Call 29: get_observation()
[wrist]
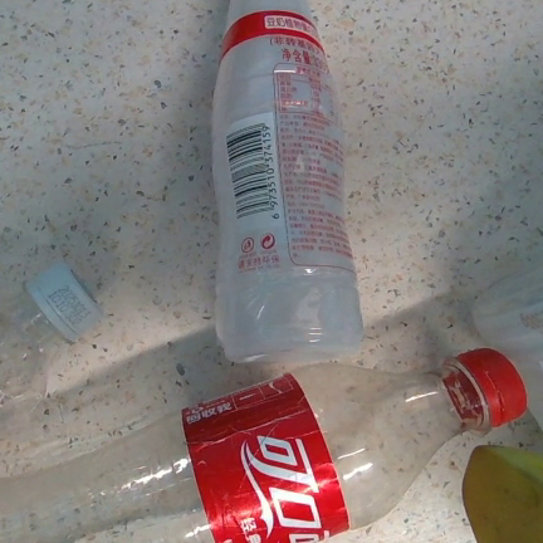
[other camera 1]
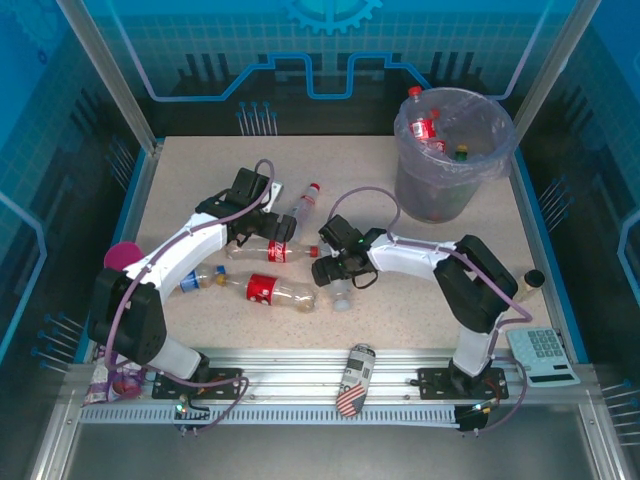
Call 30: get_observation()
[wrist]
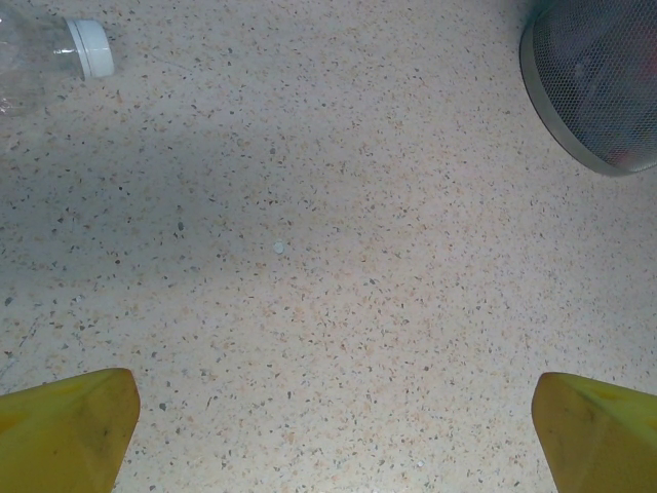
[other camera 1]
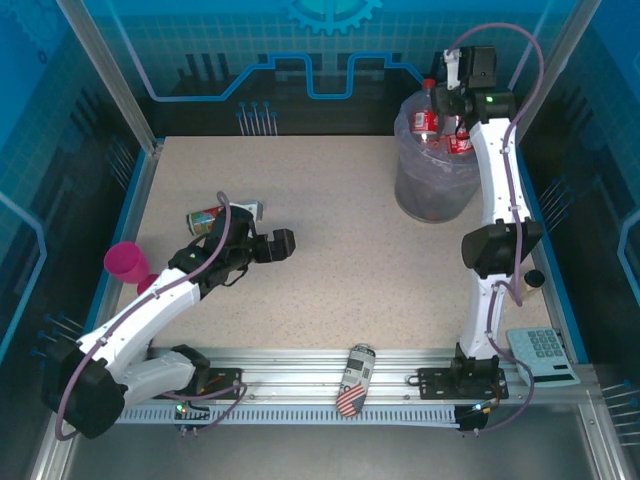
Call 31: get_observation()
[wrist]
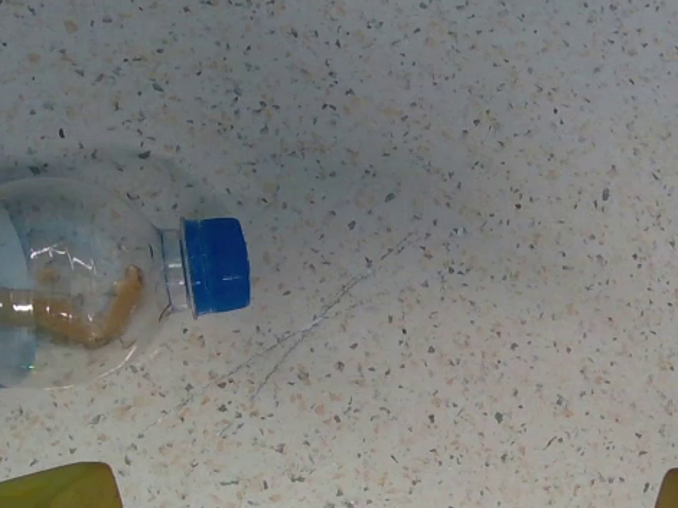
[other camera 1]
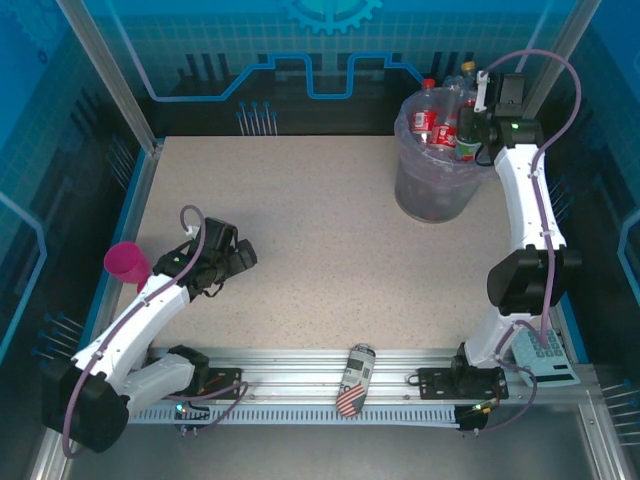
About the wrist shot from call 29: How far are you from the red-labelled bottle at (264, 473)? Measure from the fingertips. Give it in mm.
about 73 millimeters
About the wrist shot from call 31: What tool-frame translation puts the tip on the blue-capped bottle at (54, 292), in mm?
left by 90 millimeters, up by 4 millimeters, forward by 65 millimeters
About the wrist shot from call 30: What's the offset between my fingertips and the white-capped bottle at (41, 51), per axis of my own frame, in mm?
left by 181 millimeters, up by 69 millimeters, forward by 200 millimeters
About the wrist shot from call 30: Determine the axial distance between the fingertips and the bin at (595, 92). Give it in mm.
about 324 millimeters
